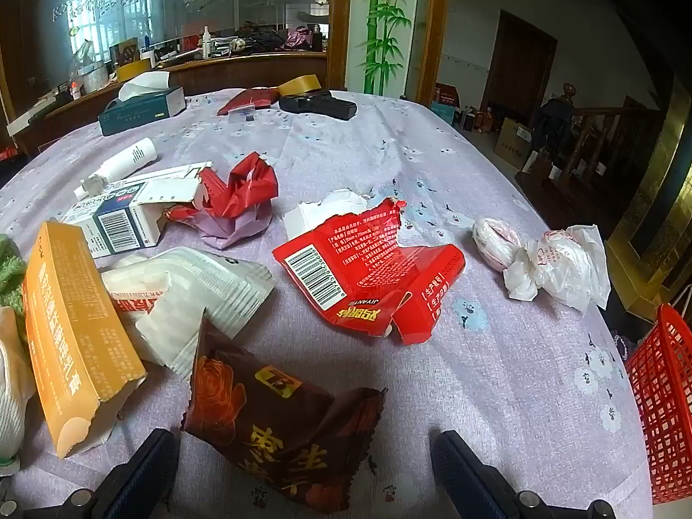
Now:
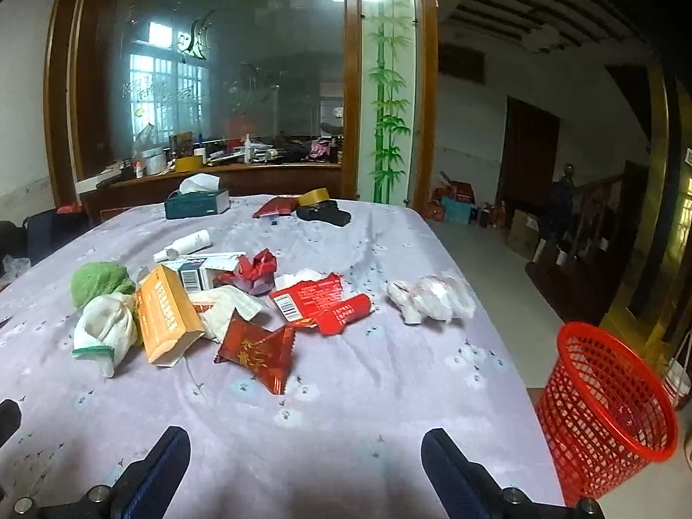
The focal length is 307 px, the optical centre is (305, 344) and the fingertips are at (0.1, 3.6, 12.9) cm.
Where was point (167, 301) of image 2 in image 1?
[56, 314]
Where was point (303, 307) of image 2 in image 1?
[343, 271]
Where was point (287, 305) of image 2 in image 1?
[314, 273]
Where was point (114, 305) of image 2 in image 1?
out of view
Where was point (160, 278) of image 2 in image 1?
[44, 256]
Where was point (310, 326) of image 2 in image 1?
[368, 319]
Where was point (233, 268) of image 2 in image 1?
[192, 196]
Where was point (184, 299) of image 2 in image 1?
[92, 296]
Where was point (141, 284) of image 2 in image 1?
[28, 266]
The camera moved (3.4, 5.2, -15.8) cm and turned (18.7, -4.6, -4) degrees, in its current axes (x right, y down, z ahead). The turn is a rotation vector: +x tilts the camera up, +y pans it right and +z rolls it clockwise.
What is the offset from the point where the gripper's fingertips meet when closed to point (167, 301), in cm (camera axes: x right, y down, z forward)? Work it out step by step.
Same point in image 1: (56, 314)
Lens distortion: large, but it mostly cancels out here
Corrected for the turn = (56, 314) rotated by (-18.7, 4.6, 4) degrees = (91, 398)
Disparity in y = 398 - 301 = 97 px
Pixels from centre = 398 - 344 = 54 px
Depth = (focal length * move down - pixels from centre * move ahead) / disparity = (307 * 5.2 - 54 * (-15.8)) / 97 = (1596.4 - (-853.2)) / 97 = 2449.6 / 97 = 25.3 cm
Right of the camera ≈ -12.3 cm
Down from the camera ≈ -3.8 cm
Offset = (right, down, depth) - fingertips = (-12.3, -3.8, 25.3) - (0.1, 3.6, 12.9) = (-12.4, -7.4, 12.4) cm
Would the fingertips close on that exact spot? no
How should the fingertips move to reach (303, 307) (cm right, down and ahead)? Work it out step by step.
Same point in image 1: (343, 271)
Lens distortion: small
Corrected for the turn = (343, 271) rotated by (-18.7, 4.6, 4) degrees = (369, 376)
Disparity in y = 376 - 307 = 69 px
Pixels from centre = 376 - 344 = 32 px
Depth = (focal length * move down - pixels from centre * move ahead) / disparity = (307 * 5.2 - 32 * (-15.8)) / 69 = (1596.4 - (-505.6)) / 69 = 2102 / 69 = 30.5 cm
Right of the camera = (x - centre x) * depth / focal length = (303 - 305) * 30.5 / 307 = -0.2 cm
Down from the camera = (y - centre y) * depth / focal length = (307 - 344) * 30.5 / 307 = -3.7 cm
Offset = (right, down, depth) - fingertips = (-0.2, -3.7, 30.5) - (0.1, 3.6, 12.9) = (-0.3, -7.3, 17.6) cm
Would the fingertips close on that exact spot? no
